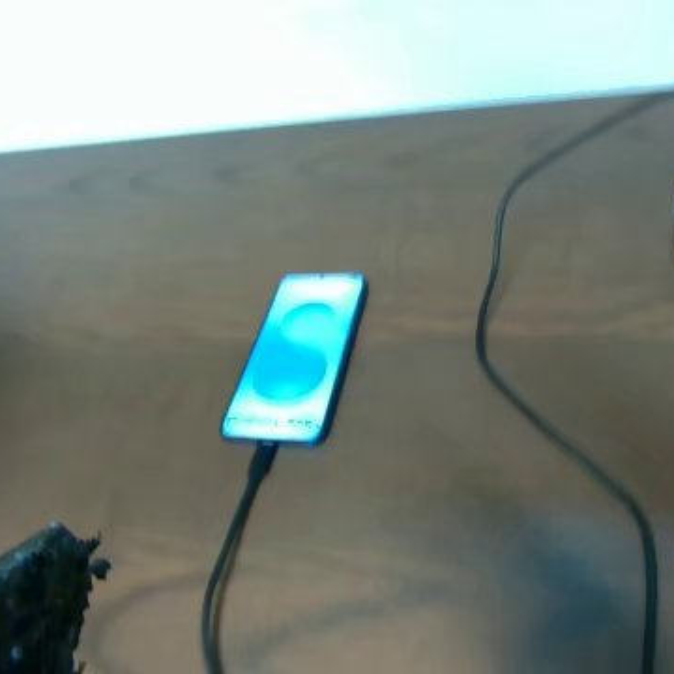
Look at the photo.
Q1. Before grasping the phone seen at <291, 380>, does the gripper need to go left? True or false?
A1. true

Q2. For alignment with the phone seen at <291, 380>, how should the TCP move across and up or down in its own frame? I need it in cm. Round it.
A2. 5cm left, 14cm down

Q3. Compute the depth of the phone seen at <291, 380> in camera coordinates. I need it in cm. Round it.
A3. 43cm

